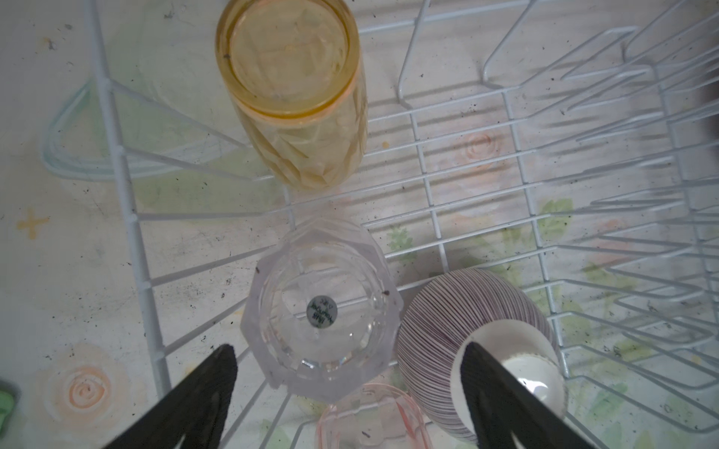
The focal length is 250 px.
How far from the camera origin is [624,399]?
230mm

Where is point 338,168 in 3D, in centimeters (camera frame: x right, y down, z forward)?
(-0.8, -2.8, 15.9)

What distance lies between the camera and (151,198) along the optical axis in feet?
0.688

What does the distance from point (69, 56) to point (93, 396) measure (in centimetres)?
26.1

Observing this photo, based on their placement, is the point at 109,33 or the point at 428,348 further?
the point at 109,33

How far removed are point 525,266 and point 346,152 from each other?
0.196m

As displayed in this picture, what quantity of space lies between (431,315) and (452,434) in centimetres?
7.0

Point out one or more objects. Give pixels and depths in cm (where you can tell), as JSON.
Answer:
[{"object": "clear tumbler", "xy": [323, 314]}, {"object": "ribbed bowl", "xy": [448, 323], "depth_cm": 16.1}]

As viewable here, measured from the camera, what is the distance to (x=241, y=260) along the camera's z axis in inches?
8.38

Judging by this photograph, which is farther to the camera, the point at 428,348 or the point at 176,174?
the point at 176,174

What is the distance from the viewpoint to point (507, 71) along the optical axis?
235 mm

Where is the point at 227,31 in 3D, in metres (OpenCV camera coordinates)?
(-0.052, -0.073, 0.106)

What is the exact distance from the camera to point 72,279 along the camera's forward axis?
20.3 centimetres

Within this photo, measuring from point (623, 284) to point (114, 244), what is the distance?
449 mm

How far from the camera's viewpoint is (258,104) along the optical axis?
0.347 feet

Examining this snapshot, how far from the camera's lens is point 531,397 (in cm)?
6.8

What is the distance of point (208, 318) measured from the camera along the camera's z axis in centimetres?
21.0

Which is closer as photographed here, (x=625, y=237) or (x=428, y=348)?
(x=428, y=348)
